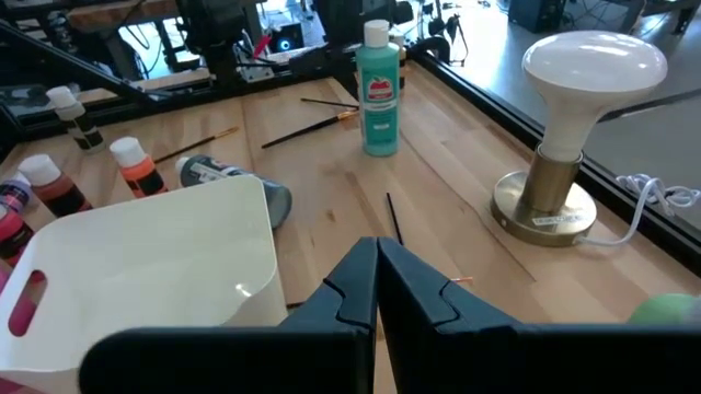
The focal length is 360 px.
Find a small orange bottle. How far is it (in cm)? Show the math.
Position in the image: (142, 176)
Endpoints: (122, 175), (151, 160)
Size in the image = √((151 − 122)² + (175 − 160)²) = 33 px
True size ≈ 3.3 cm
Depth = focal length × true size ÷ size in the image = 360 × 3.3 ÷ 33 = 36.0 cm
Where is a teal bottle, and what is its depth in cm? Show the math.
Position in the image: (378, 53)
Endpoints: (359, 88), (399, 88)
Size in the image = 399 − 359 = 40 px
True size ≈ 4.6 cm
Depth = focal length × true size ÷ size in the image = 360 × 4.6 ÷ 40 = 41.4 cm
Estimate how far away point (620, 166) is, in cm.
166.4
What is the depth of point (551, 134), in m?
0.307
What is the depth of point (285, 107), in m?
0.606
